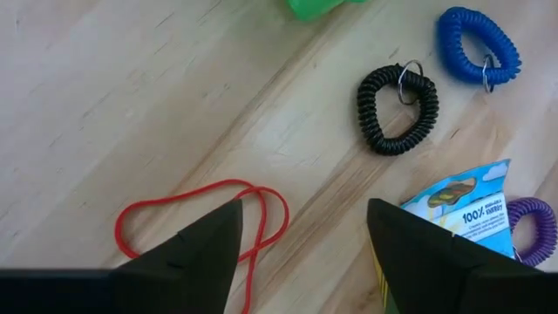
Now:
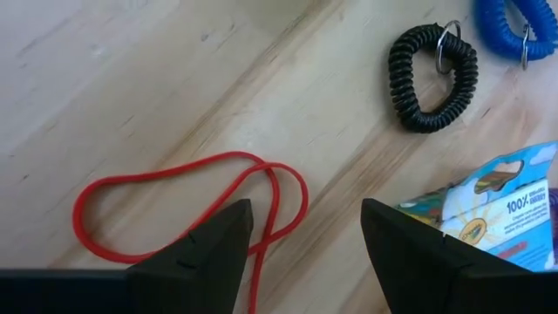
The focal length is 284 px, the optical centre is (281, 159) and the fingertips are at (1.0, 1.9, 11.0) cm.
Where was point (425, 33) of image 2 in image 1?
[386, 74]
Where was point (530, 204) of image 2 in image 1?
[487, 215]
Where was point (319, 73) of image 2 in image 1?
[298, 113]
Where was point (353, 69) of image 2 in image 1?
[327, 106]
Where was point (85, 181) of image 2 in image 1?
[122, 205]
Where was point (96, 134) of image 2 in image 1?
[129, 172]
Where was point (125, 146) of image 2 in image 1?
[149, 179]
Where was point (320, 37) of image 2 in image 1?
[297, 83]
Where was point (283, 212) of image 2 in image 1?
[270, 224]
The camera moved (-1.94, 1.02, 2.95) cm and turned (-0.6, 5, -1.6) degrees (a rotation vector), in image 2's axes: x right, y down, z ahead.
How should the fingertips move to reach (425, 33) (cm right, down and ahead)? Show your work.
In image 1: (386, 74)
Lens distortion: small
Without the rotation = (386, 74) rotated by (0.6, -5, 1.6) degrees = (361, 76)
Disparity in x = 361 - 425 = -64 px
Pixels from centre = 361 - 281 = 80 px
Depth = (focal length * move right - pixels from centre * move ahead) / disparity = (284 * (-1.94) - 80 * 2.95) / (-64) = (-550.96 - 236) / (-64) = -786.96 / (-64) = 12.3 cm
Right of the camera = (x - centre x) * depth / focal length = (425 - 281) * 12.3 / 284 = 6.2 cm
Down from the camera = (y - centre y) * depth / focal length = (33 - 159) * 12.3 / 284 = -5.5 cm
Offset = (right, down, depth) - fingertips = (6.2, -5.5, 12.3) - (1.0, 1.9, 11.0) = (5.2, -7.4, 1.3) cm
Would the fingertips close on that exact spot? no
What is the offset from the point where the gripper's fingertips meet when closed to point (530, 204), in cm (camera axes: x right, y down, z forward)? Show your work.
In image 1: (487, 215)
Lens distortion: small
Without the rotation = (487, 215) rotated by (0.6, -5, 1.6) degrees = (450, 214)
Disparity in x = 450 - 530 = -80 px
Pixels from centre = 450 - 281 = 169 px
Depth = (focal length * move right - pixels from centre * move ahead) / disparity = (284 * (-1.94) - 169 * 2.95) / (-80) = (-550.96 - 498.55) / (-80) = -1049.51 / (-80) = 13.1 cm
Right of the camera ~ 11.7 cm
Down from the camera ~ 2.1 cm
Offset = (right, down, depth) - fingertips = (11.7, 2.1, 13.1) - (1.0, 1.9, 11.0) = (10.7, 0.2, 2.1) cm
Would the fingertips close on that exact spot? no
